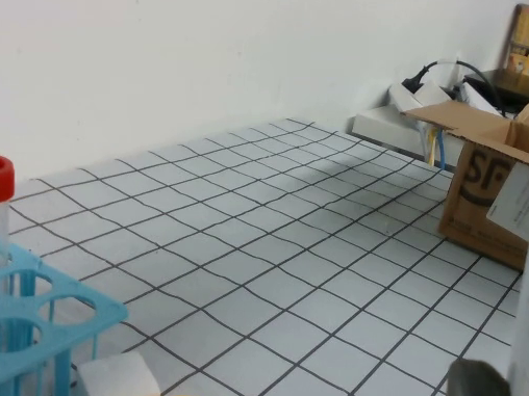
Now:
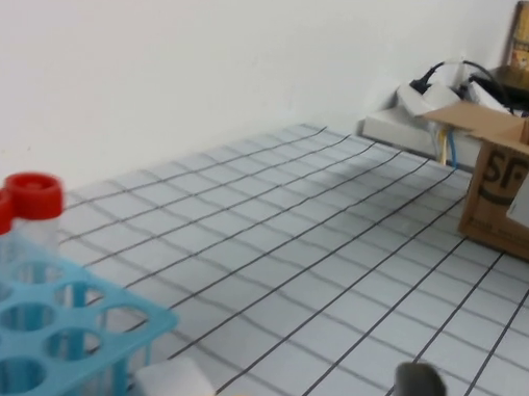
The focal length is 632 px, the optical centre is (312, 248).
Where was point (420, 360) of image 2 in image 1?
[385, 362]
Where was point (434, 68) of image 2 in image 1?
[427, 67]
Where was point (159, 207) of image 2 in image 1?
[131, 197]
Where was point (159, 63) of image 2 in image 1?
[137, 50]
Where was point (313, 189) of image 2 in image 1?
[293, 185]
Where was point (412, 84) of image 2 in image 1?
[404, 83]
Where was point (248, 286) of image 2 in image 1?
[214, 281]
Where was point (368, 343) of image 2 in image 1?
[333, 343]
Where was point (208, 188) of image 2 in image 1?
[184, 180]
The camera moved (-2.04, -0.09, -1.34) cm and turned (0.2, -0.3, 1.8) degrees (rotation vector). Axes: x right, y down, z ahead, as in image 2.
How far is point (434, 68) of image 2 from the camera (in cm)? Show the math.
Match in image 1: (427, 67)
Lens distortion: small
Corrected for the turn = (427, 67) rotated by (-0.2, 0.3, -1.8) degrees = (425, 66)
Disparity in x = 425 − 434 = -9 px, too small to triangulate
Estimated depth ≈ 135.0 cm
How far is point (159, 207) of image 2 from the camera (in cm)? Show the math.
Match in image 1: (131, 197)
Lens distortion: small
Corrected for the turn = (131, 197) rotated by (-0.2, 0.3, -1.8) degrees = (133, 205)
Disparity in x = 133 − 159 = -26 px
Pixels from centre = 133 − 312 = -179 px
Depth = (focal length × move right − pixels from centre × move ahead) ÷ disparity = (632 × (-2.04) − (-179) × (-1.34)) ÷ (-26) = (-1289.28 − 239.86) ÷ (-26) = -1529.14 ÷ (-26) = 58.8 cm
